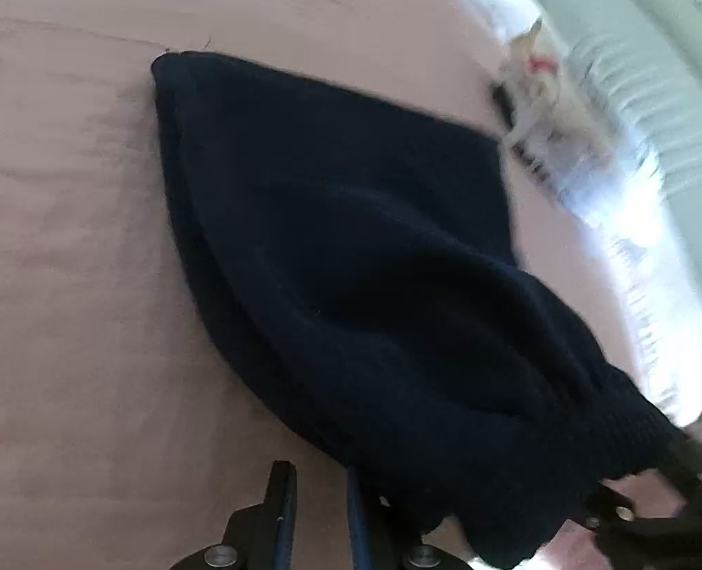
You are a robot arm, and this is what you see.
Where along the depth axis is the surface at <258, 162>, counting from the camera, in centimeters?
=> 20.6 cm
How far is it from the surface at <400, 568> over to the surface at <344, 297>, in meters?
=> 0.117 m
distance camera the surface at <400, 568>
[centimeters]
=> 7.1 cm
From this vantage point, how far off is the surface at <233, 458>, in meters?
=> 0.157 m
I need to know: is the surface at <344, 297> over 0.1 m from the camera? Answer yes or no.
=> yes
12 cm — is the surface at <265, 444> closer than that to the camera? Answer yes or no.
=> no
